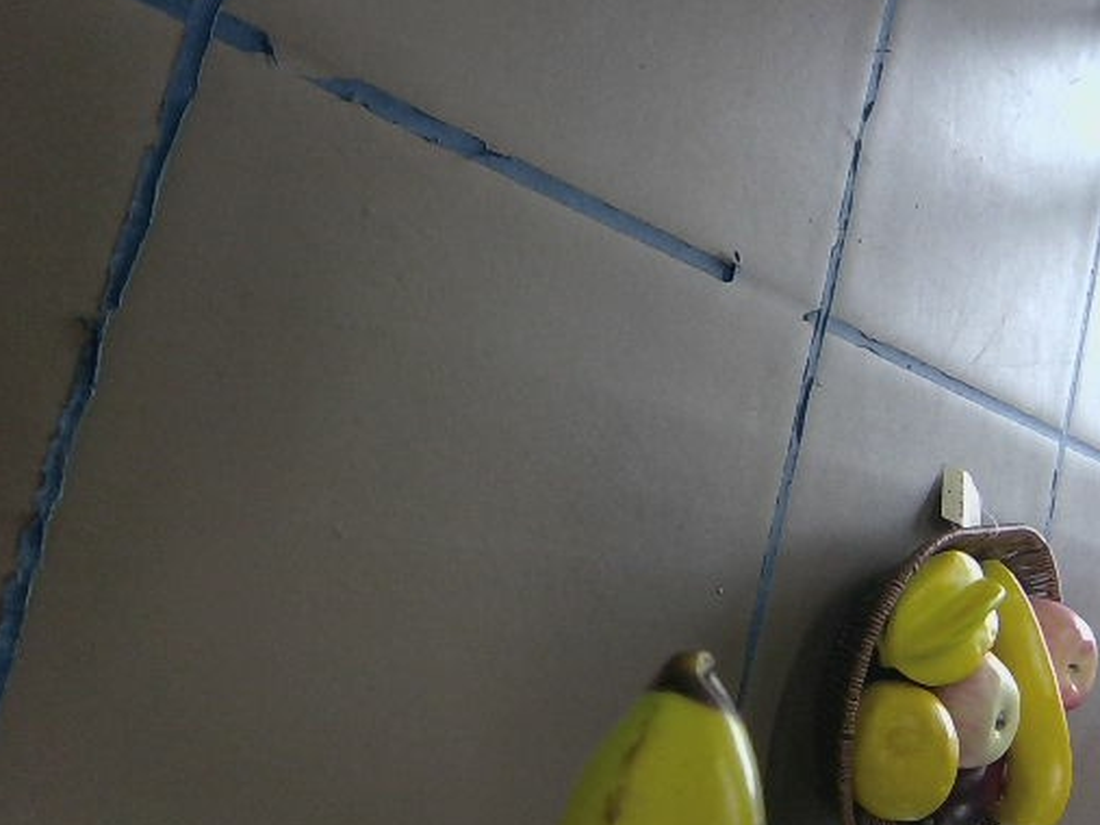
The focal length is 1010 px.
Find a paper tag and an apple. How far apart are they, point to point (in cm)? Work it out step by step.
Paper tag: at (962, 509), depth ≈ 72.5 cm
Apple: at (1072, 648), depth ≈ 71.5 cm
Difference across the image ≈ 12.3 cm
Depth difference = 72.5 - 71.5 = 1.0 cm
Distance = sqrt(difference across the image^2 + depth difference^2) = sqrt(12.3^2 + 1.0^2) = 12.3 cm
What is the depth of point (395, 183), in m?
0.396
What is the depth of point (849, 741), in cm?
57.7
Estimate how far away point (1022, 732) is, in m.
0.661
